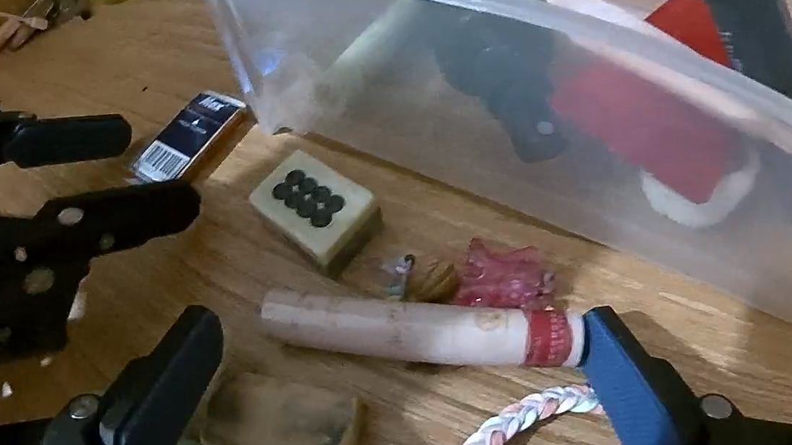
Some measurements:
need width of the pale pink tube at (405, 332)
Approx. 15 millimetres

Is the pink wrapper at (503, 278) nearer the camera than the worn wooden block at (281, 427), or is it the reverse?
The worn wooden block

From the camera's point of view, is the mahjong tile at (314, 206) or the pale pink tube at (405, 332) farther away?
The mahjong tile

